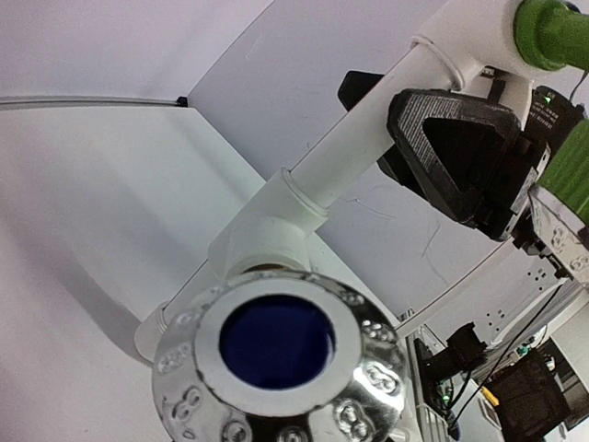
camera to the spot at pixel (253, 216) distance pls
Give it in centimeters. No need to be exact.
14

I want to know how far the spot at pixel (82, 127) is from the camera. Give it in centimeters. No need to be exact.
32

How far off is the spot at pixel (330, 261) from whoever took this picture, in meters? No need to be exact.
0.63

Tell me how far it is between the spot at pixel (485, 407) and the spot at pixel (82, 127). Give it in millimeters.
1150

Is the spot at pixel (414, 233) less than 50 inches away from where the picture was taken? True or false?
true

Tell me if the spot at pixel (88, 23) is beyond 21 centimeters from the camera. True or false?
true

